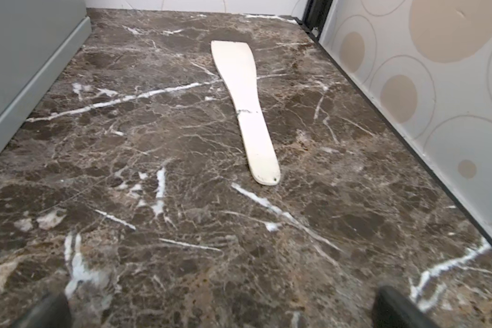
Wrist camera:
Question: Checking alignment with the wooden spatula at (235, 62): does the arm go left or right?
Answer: right

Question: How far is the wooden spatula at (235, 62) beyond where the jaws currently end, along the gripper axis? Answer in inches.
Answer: about 11.7 in

